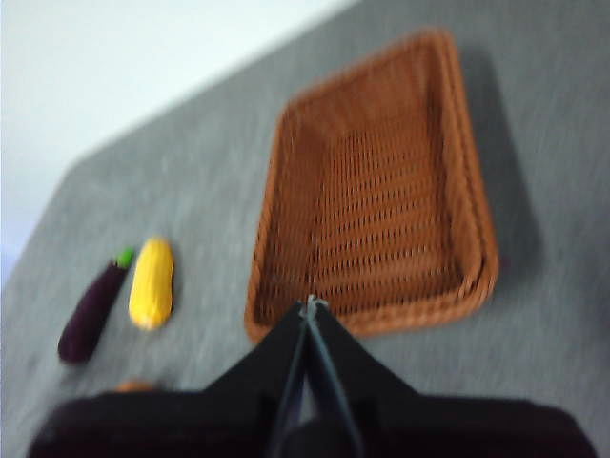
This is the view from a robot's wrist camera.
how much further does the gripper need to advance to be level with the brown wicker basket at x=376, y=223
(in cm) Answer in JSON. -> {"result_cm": 23.5}
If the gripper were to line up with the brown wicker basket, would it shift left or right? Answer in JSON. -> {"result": "right"}
